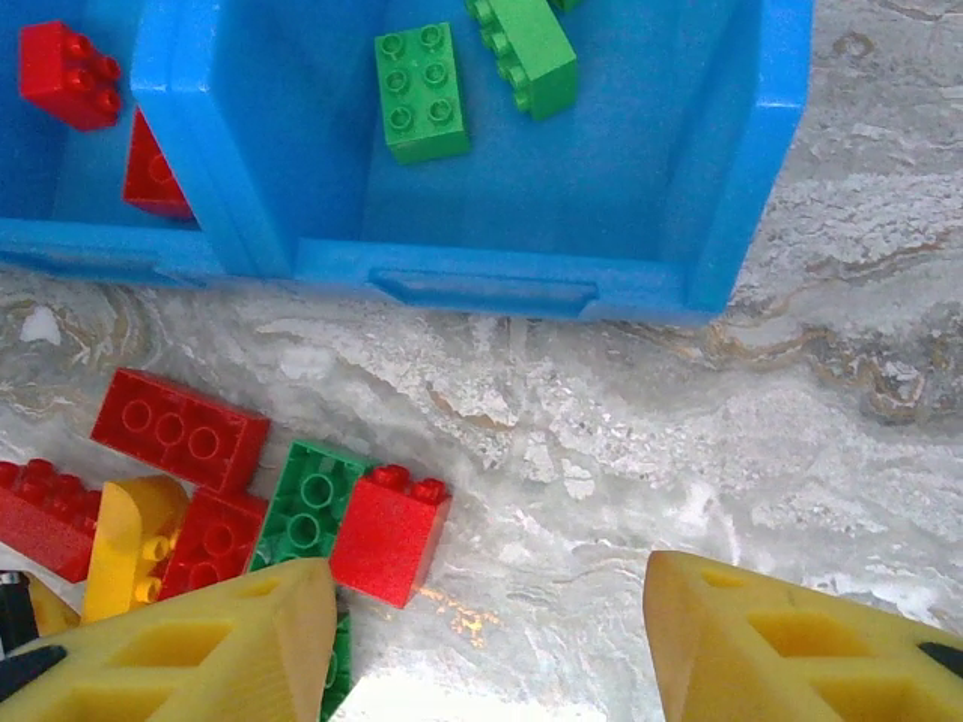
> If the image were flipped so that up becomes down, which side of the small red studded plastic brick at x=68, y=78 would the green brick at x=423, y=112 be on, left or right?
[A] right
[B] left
A
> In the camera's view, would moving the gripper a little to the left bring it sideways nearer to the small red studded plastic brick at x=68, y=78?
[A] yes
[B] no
A
